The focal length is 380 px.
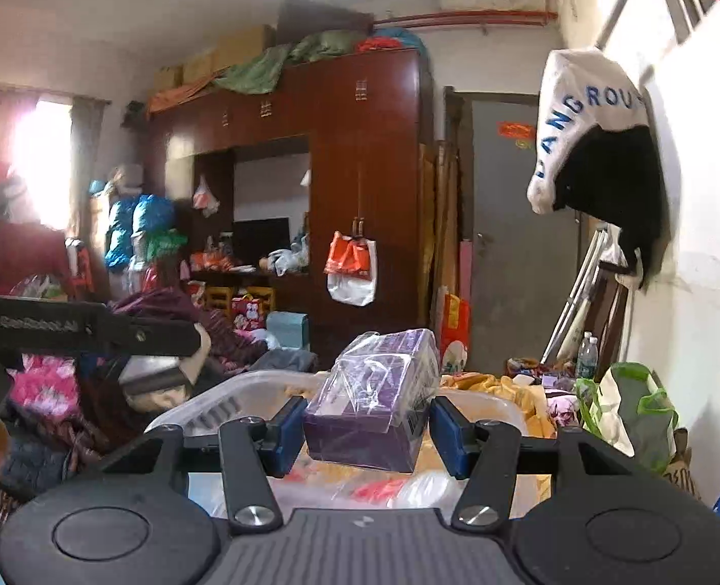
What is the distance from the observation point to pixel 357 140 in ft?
7.885

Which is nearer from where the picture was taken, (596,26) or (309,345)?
(596,26)

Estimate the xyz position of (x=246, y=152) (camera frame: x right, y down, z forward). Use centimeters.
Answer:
(-96.0, -119.4, 297.7)

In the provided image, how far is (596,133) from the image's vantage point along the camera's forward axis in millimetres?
938

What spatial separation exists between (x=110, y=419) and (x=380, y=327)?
6.105 ft

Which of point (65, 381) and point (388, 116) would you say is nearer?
point (65, 381)

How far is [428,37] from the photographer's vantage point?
2598mm

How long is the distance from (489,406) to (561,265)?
7.879ft

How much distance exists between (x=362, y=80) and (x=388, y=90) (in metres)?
0.212

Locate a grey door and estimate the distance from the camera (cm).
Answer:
[517, 240], 243.0 cm

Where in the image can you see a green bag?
[629, 413]

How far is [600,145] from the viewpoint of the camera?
0.950m

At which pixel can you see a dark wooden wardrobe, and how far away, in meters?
[364, 178], 2.426 meters

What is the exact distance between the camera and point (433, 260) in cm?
259.5

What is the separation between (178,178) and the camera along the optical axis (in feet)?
10.009

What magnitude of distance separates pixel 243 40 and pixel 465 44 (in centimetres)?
184.9

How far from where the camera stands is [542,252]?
238.1 centimetres

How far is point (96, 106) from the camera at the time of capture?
281.6cm

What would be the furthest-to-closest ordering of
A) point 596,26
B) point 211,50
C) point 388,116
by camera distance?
point 211,50 > point 388,116 > point 596,26

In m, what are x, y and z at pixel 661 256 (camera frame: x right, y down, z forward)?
(0.967, -0.133, 0.936)
